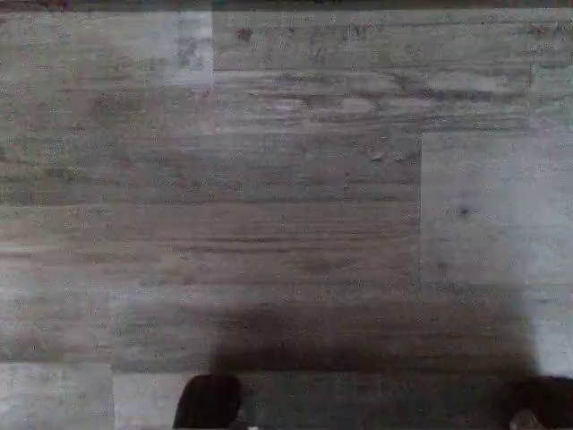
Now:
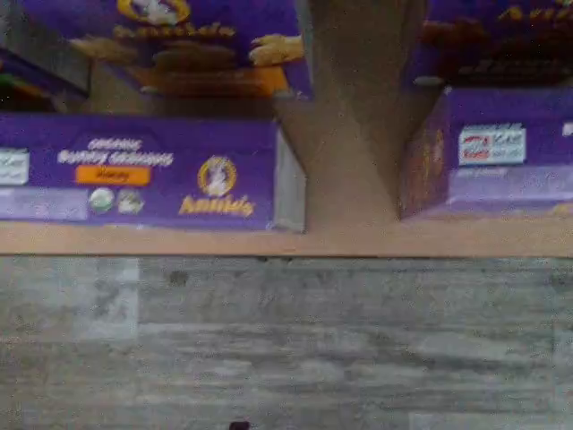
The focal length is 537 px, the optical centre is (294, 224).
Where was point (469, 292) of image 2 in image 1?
[471, 40]
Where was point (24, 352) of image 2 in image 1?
[122, 96]
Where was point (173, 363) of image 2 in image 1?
[242, 102]
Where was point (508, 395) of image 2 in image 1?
[495, 117]
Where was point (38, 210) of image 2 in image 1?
out of view
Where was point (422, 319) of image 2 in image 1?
[434, 62]
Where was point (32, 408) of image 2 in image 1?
[132, 140]
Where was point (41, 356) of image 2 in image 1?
[137, 100]
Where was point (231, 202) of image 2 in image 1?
out of view
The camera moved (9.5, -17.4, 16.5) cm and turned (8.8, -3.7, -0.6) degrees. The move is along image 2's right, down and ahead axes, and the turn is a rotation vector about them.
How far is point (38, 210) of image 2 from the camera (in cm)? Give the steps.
In image 1: out of view, so can't triangulate
Estimated depth ≈ 23.8 cm
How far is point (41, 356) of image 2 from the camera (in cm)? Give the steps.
In image 1: (137, 100)
Lens distortion: small
With the camera's turn undone = (137, 100) rotated by (-8.8, 3.7, 0.6) degrees = (178, 184)
Parallax in y = 184 − 356 = -172 px
Pixels from centre = 184 − 224 = -40 px
Depth = (focal length × move down − pixels from centre × move ahead) / parallax = (537 × (-17.4) − (-40) × 16.5) / (-172) = (-9343.8 − (-660)) / (-172) = -8683.8 / (-172) = 50.5 cm
